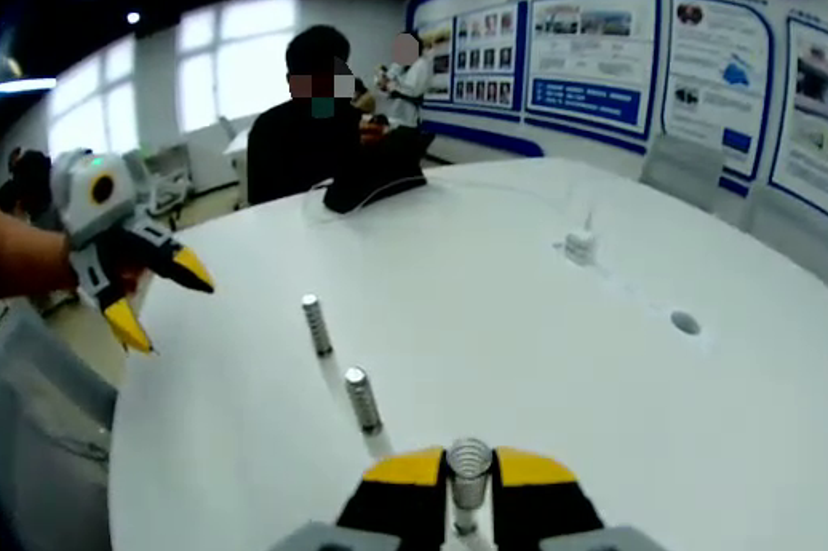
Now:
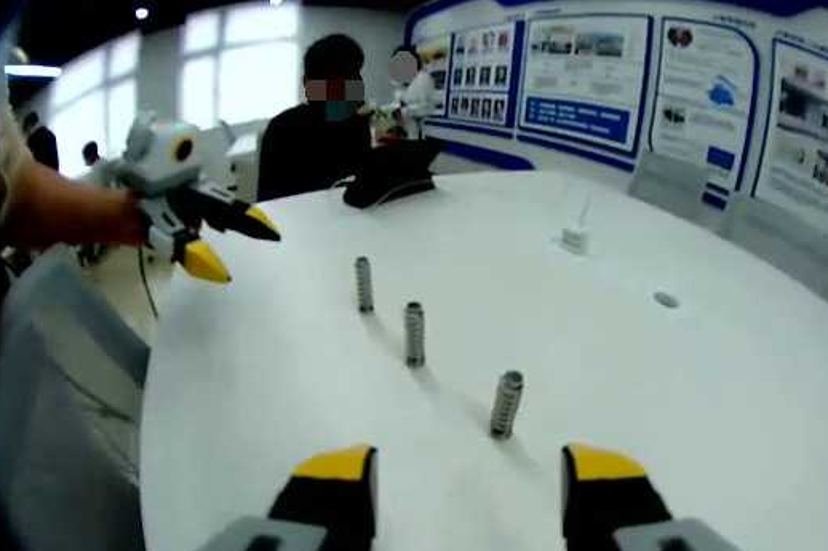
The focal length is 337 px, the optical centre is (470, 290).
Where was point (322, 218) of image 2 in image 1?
[295, 228]
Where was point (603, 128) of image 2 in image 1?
[613, 109]
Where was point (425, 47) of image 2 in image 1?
[428, 31]
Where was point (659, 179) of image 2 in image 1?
[673, 163]
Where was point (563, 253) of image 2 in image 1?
[566, 263]
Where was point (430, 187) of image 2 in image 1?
[422, 183]
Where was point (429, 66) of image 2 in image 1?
[431, 50]
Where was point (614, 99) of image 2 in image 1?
[624, 80]
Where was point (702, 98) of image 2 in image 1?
[715, 77]
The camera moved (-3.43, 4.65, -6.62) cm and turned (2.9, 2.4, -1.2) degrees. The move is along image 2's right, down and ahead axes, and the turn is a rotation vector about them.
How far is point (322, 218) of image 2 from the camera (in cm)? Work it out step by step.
Same point in image 1: (295, 228)
Lens distortion: too large to triangulate
Depth: about 56.1 cm
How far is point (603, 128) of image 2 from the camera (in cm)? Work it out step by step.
Same point in image 1: (613, 109)
Lens distortion: too large to triangulate
Depth: about 206.2 cm
